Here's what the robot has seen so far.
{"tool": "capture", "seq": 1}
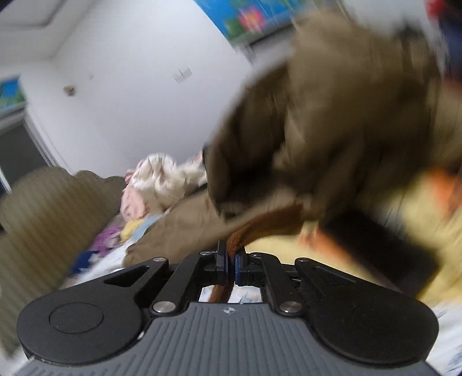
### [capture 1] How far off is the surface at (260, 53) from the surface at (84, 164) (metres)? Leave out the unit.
1.89

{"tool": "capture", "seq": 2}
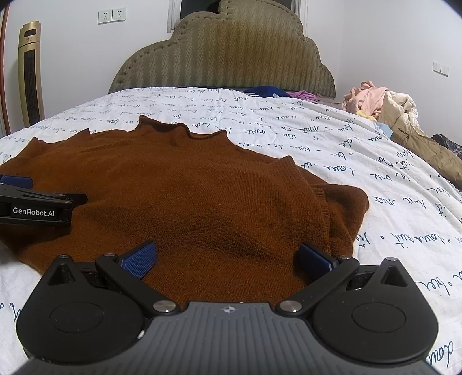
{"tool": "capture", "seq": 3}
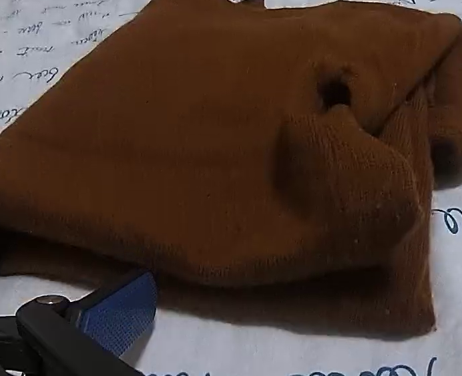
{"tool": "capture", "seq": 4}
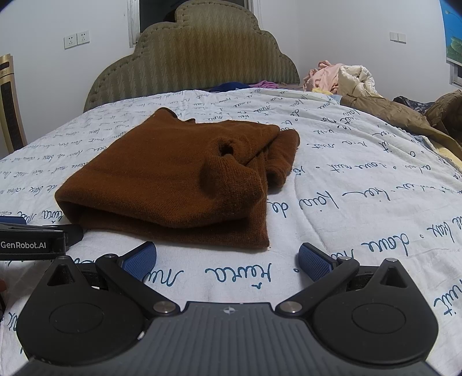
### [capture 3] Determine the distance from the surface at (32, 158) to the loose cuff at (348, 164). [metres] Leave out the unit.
0.13

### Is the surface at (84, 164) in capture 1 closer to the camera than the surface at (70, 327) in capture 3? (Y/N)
N

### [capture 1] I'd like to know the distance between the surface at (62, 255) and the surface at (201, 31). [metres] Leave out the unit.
2.12

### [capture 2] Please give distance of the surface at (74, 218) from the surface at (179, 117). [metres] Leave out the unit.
0.34

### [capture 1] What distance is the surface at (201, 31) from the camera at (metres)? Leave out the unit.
1.49

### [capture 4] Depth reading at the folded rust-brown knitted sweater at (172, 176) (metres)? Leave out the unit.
0.19

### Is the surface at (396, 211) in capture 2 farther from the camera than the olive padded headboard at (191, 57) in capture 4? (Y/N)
N

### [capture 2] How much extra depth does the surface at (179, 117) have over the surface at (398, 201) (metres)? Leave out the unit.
0.22

